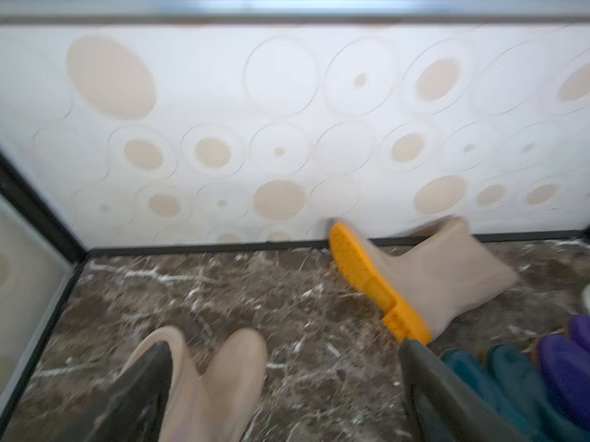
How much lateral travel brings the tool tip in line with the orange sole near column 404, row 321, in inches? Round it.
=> 7 right
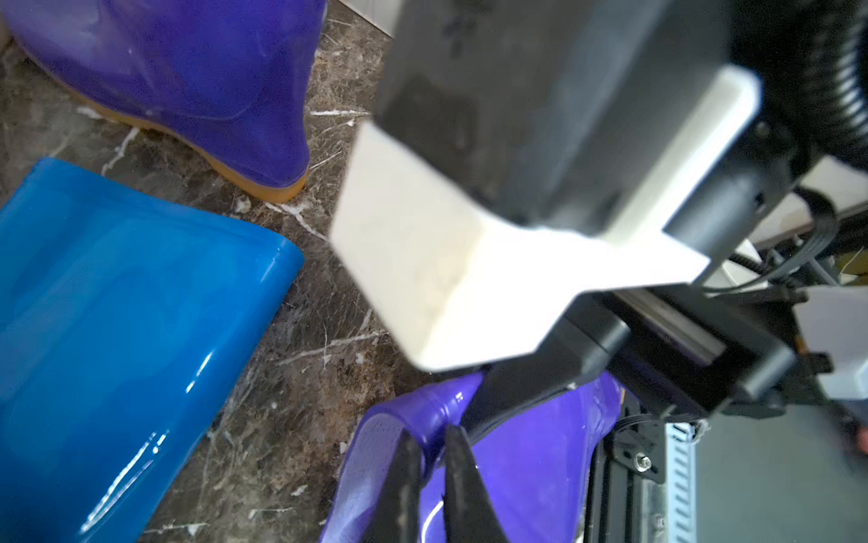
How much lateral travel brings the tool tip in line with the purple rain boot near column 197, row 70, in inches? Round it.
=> 5 left
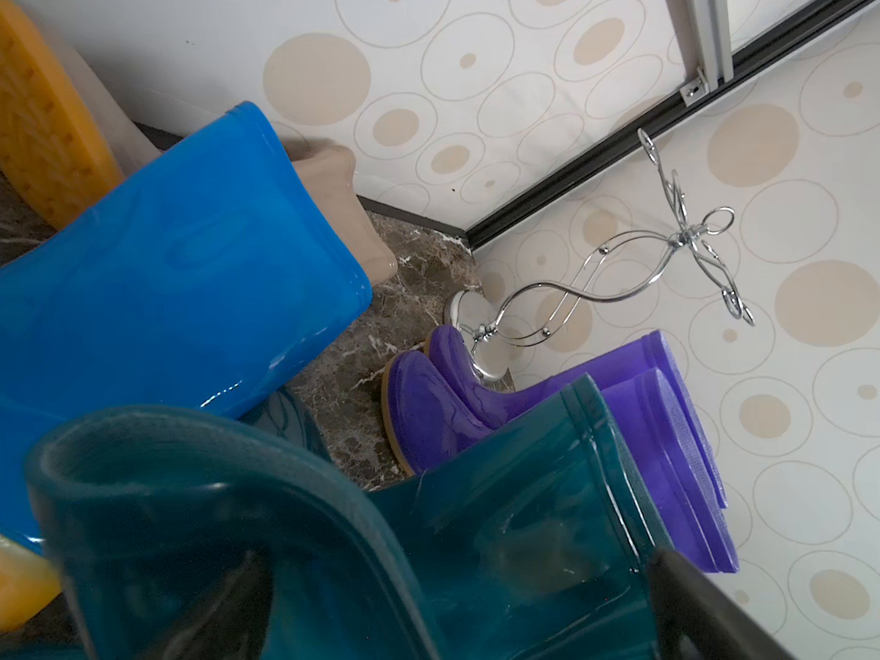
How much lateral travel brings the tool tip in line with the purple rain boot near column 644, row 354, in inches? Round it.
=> 7 right
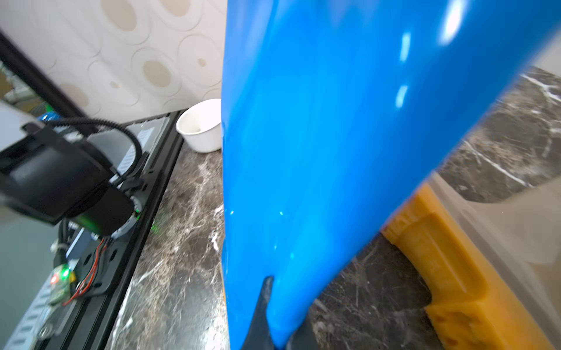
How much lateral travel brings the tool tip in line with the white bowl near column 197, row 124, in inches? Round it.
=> 7 left
